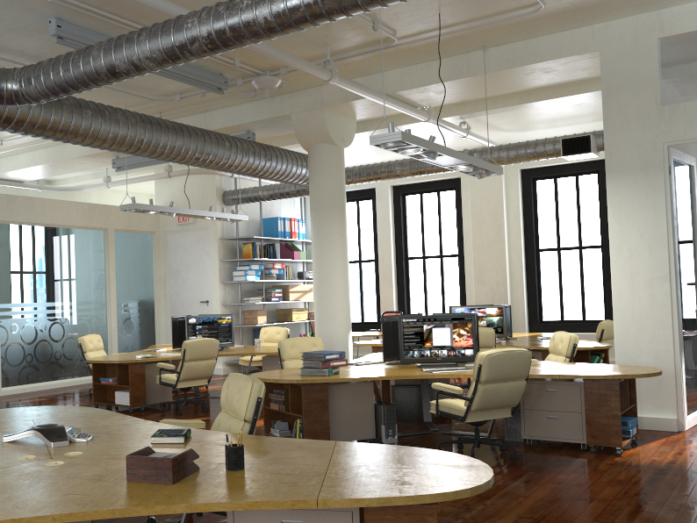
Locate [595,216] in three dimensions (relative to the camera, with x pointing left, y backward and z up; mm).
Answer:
(-6589, -23565, 1229)

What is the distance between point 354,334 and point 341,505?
12.6 meters

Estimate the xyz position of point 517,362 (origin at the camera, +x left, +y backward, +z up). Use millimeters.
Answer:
(-1449, -7404, -902)

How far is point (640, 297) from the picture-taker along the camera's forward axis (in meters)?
9.24

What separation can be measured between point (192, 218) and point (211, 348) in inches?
237

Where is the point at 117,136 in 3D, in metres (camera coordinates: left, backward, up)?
(2.60, -8.59, 1.44)

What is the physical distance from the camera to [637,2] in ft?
29.3

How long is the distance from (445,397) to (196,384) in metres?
3.22

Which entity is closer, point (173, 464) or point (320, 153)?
point (173, 464)

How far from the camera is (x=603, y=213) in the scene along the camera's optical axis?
16.4 m

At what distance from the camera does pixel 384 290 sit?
18097mm

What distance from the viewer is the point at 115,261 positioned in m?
15.2

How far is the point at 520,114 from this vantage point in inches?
551

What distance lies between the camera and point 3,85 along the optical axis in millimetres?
6497

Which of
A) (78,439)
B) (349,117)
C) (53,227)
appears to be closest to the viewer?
(78,439)

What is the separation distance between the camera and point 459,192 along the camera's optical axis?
1759 centimetres

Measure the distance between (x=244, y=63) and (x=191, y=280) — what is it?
23.7 feet

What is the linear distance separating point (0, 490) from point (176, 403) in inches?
292

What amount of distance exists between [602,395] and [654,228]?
2.29 m

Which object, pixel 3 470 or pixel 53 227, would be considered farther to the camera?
pixel 53 227

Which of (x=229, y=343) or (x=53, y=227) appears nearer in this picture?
(x=229, y=343)

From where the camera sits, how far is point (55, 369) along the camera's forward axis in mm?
13571

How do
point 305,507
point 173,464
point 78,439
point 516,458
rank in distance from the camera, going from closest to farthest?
point 305,507 < point 173,464 < point 78,439 < point 516,458
